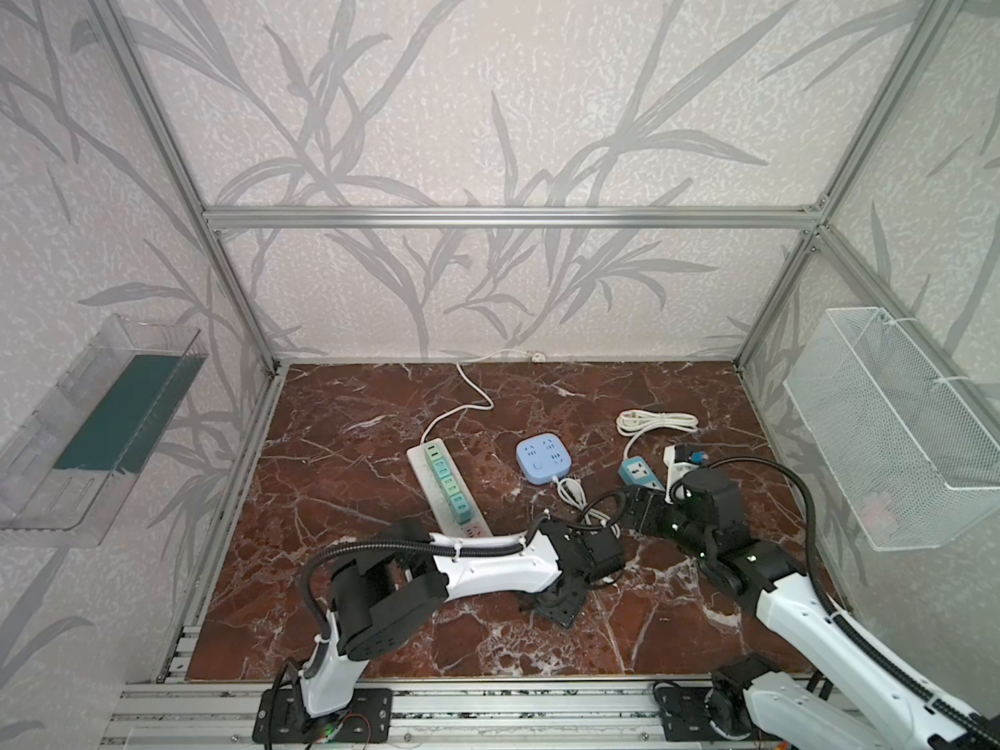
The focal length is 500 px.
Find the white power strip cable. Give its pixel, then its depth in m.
(465, 409), 1.146 m
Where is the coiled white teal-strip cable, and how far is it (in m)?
(632, 422), 1.099 m
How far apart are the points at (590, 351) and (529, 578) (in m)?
0.811
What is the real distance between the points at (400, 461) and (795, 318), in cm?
92.0
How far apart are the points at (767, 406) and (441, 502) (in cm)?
83.1
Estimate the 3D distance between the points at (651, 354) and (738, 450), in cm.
33.5
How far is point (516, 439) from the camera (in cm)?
108.9
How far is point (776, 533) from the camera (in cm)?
95.6
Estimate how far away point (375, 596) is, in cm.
50.5
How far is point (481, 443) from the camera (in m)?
1.095
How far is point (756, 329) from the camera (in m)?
1.195
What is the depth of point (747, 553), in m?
0.596
